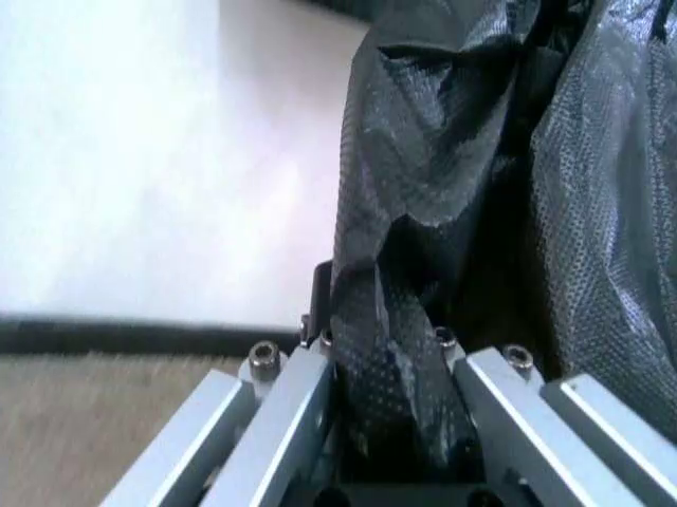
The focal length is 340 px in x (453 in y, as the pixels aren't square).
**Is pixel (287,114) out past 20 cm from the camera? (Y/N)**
Y

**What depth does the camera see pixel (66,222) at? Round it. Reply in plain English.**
Pixel (66,222) sits 37 cm from the camera.

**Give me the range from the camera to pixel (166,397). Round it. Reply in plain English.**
Looking through the camera, pixel (166,397) is about 47 cm away.

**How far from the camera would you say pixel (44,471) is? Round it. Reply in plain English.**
The distance between the lens and pixel (44,471) is 38 cm.

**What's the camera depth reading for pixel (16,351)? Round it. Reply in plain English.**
Pixel (16,351) appears at a camera distance of 44 cm.

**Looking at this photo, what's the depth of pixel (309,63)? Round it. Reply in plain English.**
Pixel (309,63) appears at a camera distance of 35 cm.

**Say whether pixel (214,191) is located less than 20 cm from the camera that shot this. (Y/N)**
N

